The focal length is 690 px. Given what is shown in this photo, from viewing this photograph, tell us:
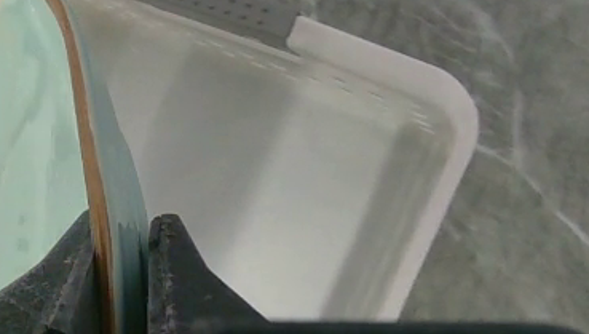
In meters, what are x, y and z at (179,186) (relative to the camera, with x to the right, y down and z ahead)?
(-0.055, 0.009, 0.326)

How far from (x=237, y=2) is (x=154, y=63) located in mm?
111

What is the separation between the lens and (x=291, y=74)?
31.0 centimetres

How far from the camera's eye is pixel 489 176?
0.290 meters

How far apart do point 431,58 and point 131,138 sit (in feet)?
0.469

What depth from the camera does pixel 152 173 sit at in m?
0.331

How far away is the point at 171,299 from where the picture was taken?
9.3 cm

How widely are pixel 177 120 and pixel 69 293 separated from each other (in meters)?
0.239

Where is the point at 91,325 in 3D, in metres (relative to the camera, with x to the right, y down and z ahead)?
(-0.030, 0.024, 0.101)

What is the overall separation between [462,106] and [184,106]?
15.3cm

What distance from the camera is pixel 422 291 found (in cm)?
29.4

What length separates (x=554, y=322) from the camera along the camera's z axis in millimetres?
280

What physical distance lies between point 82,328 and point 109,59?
0.269 meters

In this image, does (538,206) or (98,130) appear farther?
(538,206)

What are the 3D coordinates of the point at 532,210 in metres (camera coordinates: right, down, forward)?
(0.088, 0.016, 0.285)

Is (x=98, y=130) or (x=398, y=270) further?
(x=398, y=270)

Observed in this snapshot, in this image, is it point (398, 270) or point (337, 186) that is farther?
point (337, 186)

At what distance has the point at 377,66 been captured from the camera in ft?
0.721

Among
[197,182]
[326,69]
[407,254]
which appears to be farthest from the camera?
[197,182]

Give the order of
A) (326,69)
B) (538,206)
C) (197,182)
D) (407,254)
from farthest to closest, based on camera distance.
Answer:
1. (197,182)
2. (538,206)
3. (326,69)
4. (407,254)

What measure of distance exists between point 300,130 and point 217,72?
0.049 meters

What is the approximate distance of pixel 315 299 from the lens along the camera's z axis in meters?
0.303

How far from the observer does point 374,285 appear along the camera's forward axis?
0.295 metres
